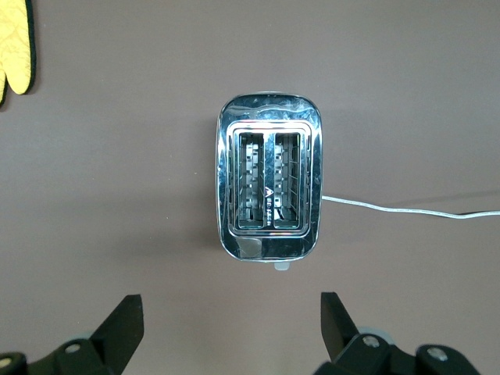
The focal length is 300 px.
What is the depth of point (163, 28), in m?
0.580
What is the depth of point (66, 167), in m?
0.612
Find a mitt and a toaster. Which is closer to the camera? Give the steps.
Mitt: pixel (16, 47), depth ≈ 56.2 cm
Toaster: pixel (267, 178), depth ≈ 43.7 cm
Depths: 43.7 < 56.2
Closer to the camera: toaster
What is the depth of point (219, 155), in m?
0.430
